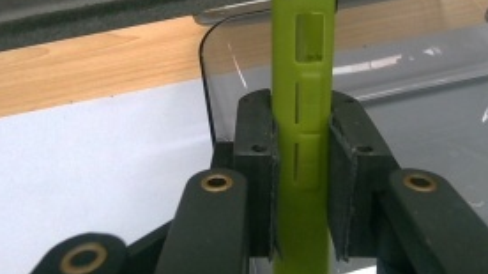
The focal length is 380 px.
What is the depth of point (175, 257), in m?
0.055
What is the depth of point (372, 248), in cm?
8.1
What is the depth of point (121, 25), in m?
1.312
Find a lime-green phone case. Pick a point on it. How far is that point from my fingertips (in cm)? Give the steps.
Where the fingertips would meet: at (292, 122), depth ≈ 11.2 cm
Lime-green phone case: at (305, 108), depth ≈ 9.1 cm
Forward = object depth - fingertip depth = 9.1 - 11.2 = -2.1 cm
Right of the fingertips ≈ 0.1 cm
Down from the fingertips ≈ -0.5 cm
Total distance = √(forward² + right² + down²) = √((-2.1)² + 0.1² + (-0.5)²) = 2.2 cm
